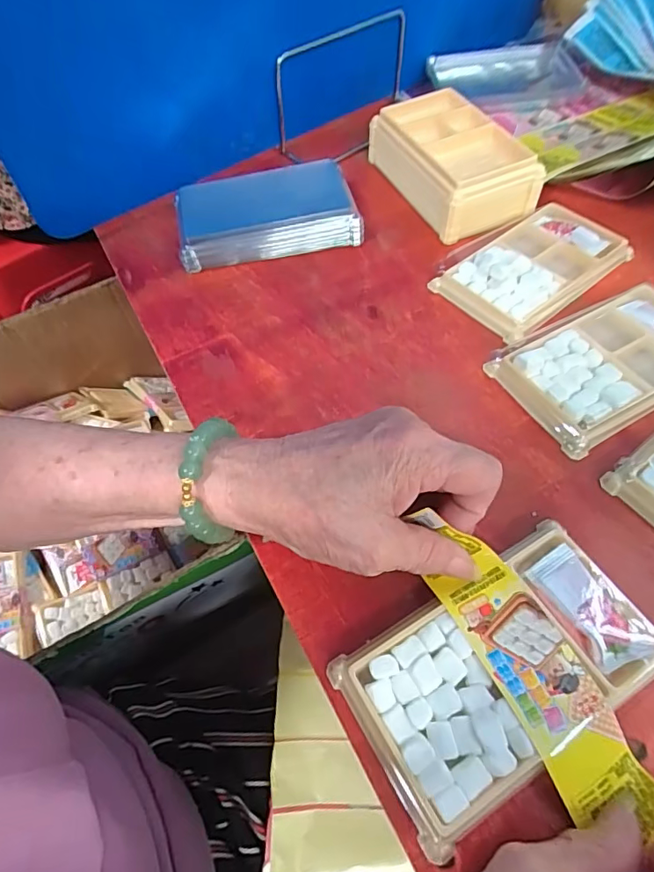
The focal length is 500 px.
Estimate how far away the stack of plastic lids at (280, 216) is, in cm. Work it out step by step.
Opposite edges: (178, 229), (354, 201)
Physical size ≈ 14.3 cm
Size in pixels = sqrt((354 - 178)^2 + (229 - 201)^2) = 178 px
Depth = focal length * physical size / size in pixels = 500 * 14.3 / 178 = 40.2 cm
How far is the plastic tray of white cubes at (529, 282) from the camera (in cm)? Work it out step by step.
Opposite edges: (427, 287), (633, 251)
Physical size ≈ 15.1 cm
Size in pixels = sqrt((633 - 427)^2 + (287 - 251)^2) = 209 px
Depth = focal length * physical size / size in pixels = 500 * 15.1 / 209 = 36.1 cm
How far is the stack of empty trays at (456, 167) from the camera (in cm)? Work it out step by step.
Opposite edges: (398, 102), (508, 223)
Physical size ≈ 13.6 cm
Size in pixels = sqrt((508 - 398)^2 + (223 - 102)^2) = 164 px
Depth = focal length * physical size / size in pixels = 500 * 13.6 / 164 = 41.5 cm
